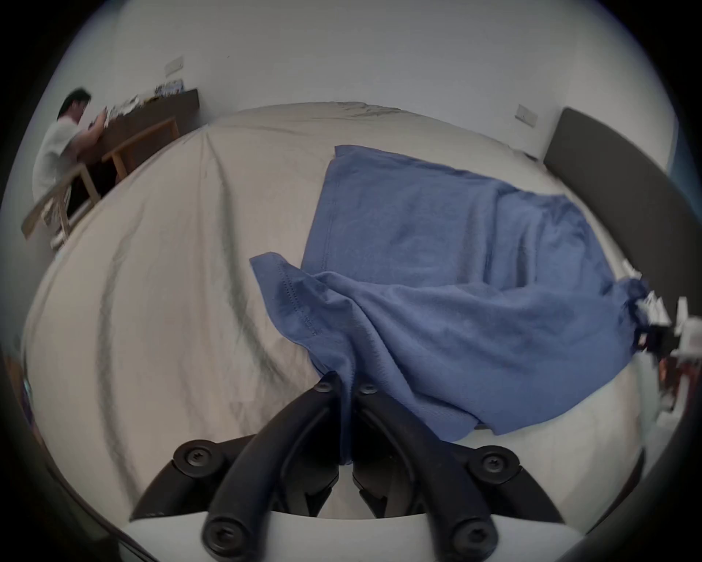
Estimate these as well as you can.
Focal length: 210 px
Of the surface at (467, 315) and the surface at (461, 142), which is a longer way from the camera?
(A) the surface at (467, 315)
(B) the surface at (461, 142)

B

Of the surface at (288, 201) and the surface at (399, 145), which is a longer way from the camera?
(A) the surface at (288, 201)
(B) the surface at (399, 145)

B

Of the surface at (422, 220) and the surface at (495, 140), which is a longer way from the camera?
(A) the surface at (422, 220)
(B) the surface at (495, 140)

B

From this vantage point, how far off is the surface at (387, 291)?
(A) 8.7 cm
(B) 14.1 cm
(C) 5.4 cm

B

